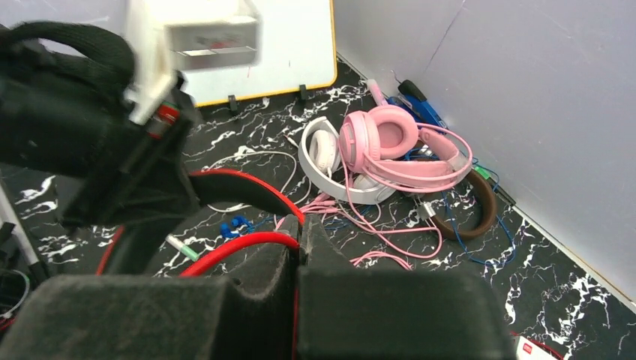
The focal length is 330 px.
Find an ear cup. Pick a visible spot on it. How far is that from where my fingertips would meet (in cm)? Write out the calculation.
Where the fingertips would meet: at (301, 222), depth ≈ 14.9 cm
Ear cup: at (396, 125), depth ≈ 58.1 cm
Ahead = object depth - fingertip depth = 58.1 - 14.9 = 43.2 cm
Right of the fingertips ≈ 14.7 cm
Down from the fingertips ≈ -12.1 cm
Total distance = √(ahead² + right² + down²) = √(43.2² + 14.7² + (-12.1)²) = 47.2 cm
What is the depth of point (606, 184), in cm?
52.0
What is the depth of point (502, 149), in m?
0.627
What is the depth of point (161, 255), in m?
0.519
